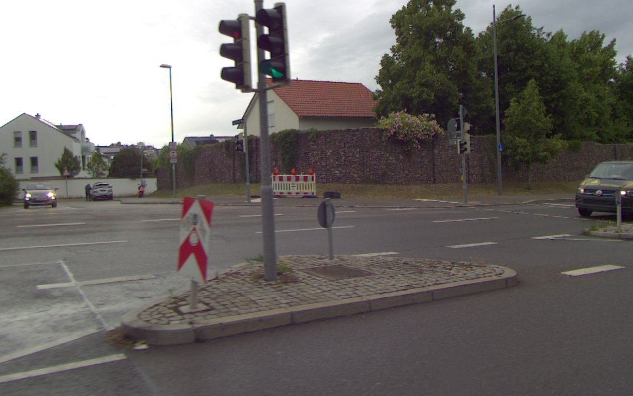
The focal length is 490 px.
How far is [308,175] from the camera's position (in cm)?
2318

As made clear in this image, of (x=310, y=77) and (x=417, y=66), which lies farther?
(x=310, y=77)

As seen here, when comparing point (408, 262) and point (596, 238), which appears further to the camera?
point (596, 238)

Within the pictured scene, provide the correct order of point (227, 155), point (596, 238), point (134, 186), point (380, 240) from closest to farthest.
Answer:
point (380, 240)
point (596, 238)
point (227, 155)
point (134, 186)

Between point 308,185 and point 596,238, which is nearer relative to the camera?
point 596,238

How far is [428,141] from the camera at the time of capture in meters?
28.7

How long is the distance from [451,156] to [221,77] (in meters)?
25.7

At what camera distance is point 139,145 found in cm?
4781

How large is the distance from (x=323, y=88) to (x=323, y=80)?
182 centimetres

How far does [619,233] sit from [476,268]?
724 centimetres

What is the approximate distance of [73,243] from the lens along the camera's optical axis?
9.06m

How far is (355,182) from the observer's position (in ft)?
83.5

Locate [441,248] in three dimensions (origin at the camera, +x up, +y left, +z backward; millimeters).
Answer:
(-911, -2324, -9540)

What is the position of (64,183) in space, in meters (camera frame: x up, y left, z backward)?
(1.44, 27.04, -50.16)

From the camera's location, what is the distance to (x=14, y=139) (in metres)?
55.1

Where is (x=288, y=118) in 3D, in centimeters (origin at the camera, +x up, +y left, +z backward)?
(630, 239, -4021)

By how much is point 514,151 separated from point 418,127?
24.0 ft

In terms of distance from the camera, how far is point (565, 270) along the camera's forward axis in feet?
25.2

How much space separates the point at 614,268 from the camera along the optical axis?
8075 millimetres

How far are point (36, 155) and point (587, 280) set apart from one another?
201ft

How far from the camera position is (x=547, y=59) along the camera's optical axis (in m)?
36.9

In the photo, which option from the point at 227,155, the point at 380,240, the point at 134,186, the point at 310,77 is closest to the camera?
the point at 380,240

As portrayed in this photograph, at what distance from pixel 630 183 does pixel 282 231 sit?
12.8 meters
